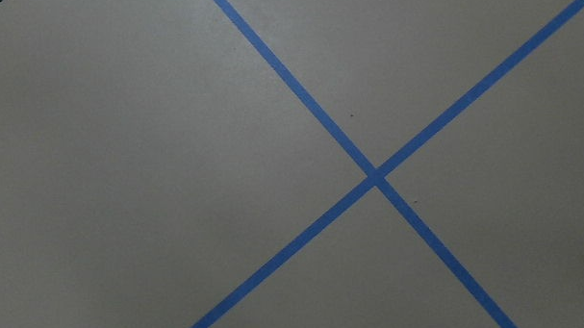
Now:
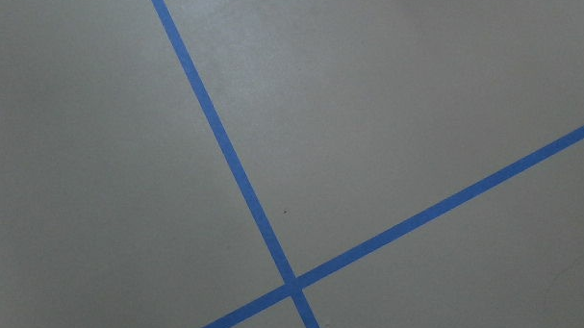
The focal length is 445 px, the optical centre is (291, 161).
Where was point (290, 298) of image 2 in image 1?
[375, 187]
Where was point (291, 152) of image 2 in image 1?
[343, 63]
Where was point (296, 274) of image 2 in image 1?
[376, 166]
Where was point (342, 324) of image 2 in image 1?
[428, 198]
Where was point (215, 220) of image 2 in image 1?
[292, 138]
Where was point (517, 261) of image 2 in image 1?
[582, 103]
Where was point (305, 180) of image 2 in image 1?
[362, 83]
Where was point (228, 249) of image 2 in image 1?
[310, 159]
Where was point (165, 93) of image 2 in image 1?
[220, 44]
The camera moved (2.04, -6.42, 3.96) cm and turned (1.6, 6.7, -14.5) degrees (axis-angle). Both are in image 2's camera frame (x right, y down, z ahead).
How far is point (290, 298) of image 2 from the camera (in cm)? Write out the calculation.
In image 1: (375, 187)
Lens distortion: small
With the camera's turn undone = (375, 187) rotated by (-1.6, -6.7, 14.5) degrees = (312, 212)
Parallax in y = 212 - 298 = -86 px
Pixels from centre = 212 - 161 = 51 px
Depth = (focal length * move down - pixels from centre * move ahead) / parallax = (445 * (-6.42) - 51 * 3.96) / (-86) = (-2856.9 - 201.96) / (-86) = -3058.86 / (-86) = 35.6 cm
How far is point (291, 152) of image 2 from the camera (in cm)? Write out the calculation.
In image 1: (343, 63)
Lens distortion: small
With the camera's turn undone = (343, 63) rotated by (-1.6, -6.7, 14.5) degrees = (312, 86)
Parallax in y = 86 - 152 = -66 px
Pixels from centre = 86 - 161 = -75 px
Depth = (focal length * move down - pixels from centre * move ahead) / parallax = (445 * (-6.42) - (-75) * 3.96) / (-66) = (-2856.9 - (-297)) / (-66) = -2559.9 / (-66) = 38.8 cm
